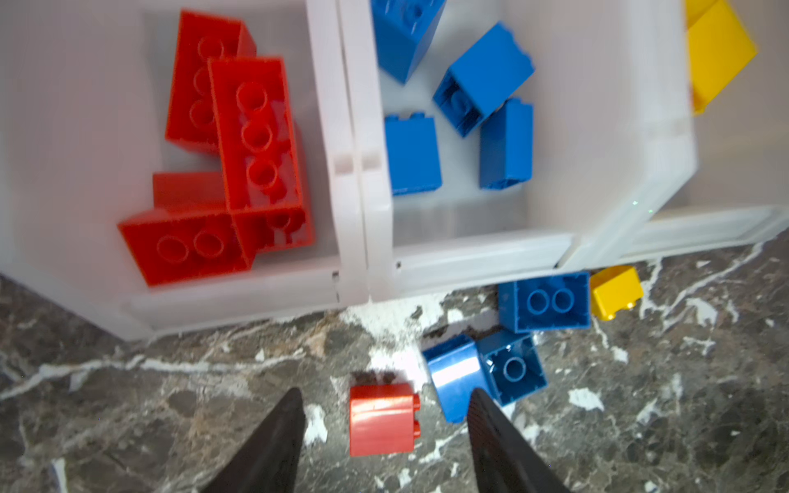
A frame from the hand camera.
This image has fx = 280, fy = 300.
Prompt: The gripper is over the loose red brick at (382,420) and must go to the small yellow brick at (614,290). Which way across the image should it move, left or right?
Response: right

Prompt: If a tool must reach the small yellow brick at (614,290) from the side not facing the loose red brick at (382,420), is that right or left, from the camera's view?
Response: right

